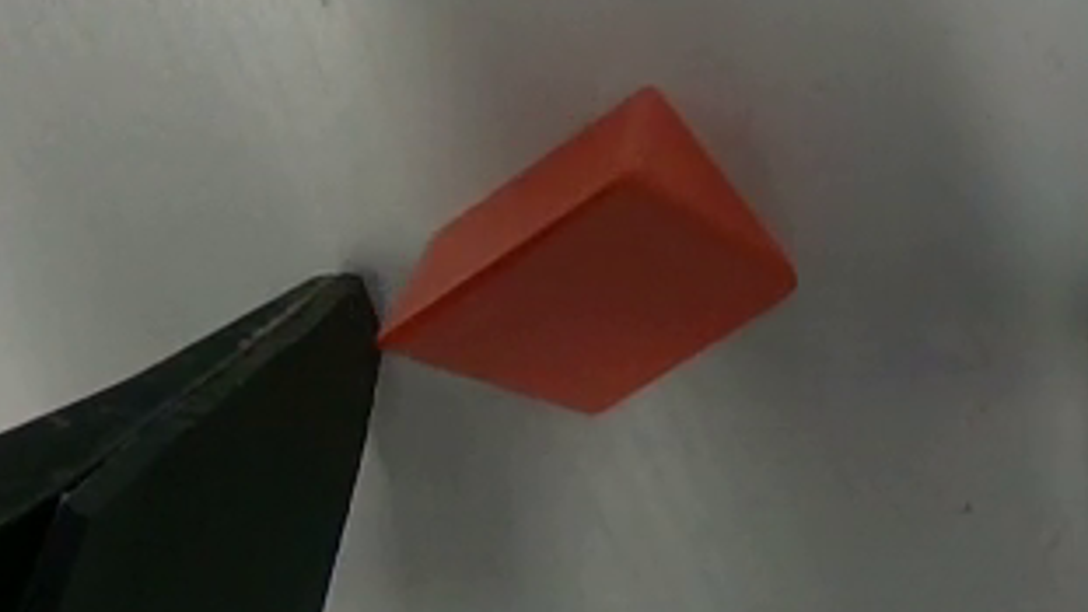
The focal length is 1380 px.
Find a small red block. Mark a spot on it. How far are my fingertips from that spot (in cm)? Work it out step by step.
Where the fingertips would meet: pixel (729, 306), depth: about 14.9 cm
Small red block: pixel (620, 257), depth: about 13.3 cm
Forward = object depth - fingertip depth = 13.3 - 14.9 = -1.6 cm
Right of the fingertips: about -1.1 cm
Down from the fingertips: about -0.7 cm
Straight-line distance = sqrt(forward^2 + right^2 + down^2) = sqrt((-1.6)^2 + (-1.1)^2 + (-0.7)^2) = 2.1 cm
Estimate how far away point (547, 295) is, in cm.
13.5
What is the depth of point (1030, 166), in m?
0.146
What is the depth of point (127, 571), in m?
0.091
